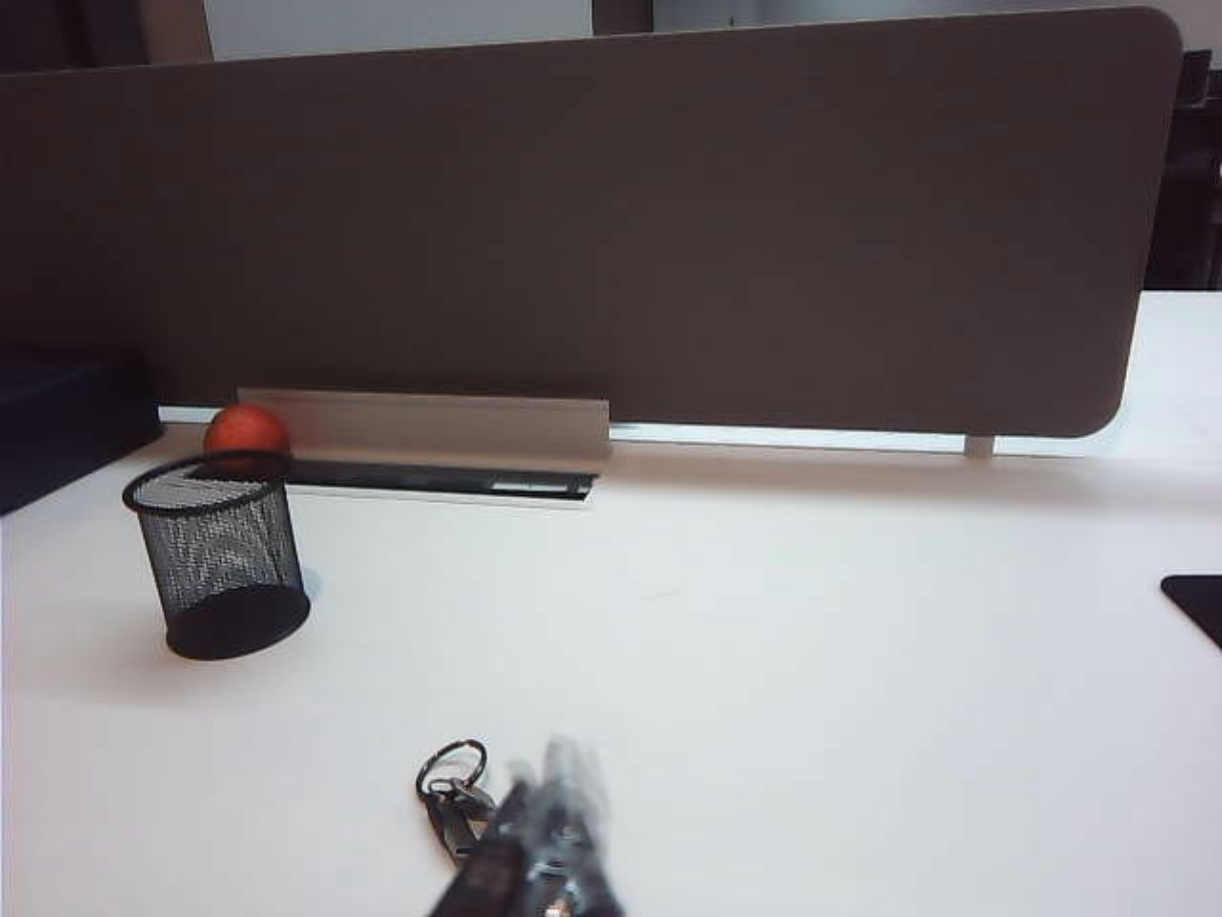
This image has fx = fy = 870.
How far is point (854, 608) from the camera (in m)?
0.537
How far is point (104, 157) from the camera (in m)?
0.802
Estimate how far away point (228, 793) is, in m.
0.407
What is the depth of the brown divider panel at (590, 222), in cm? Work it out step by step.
Physical size: about 29.3 cm
Endpoints: (590, 41), (590, 396)
Size in pixels = 396 - 41 = 355 px
Distance from the camera = focal length * physical size / size in pixels = 870 * 29.3 / 355 = 71.8 cm
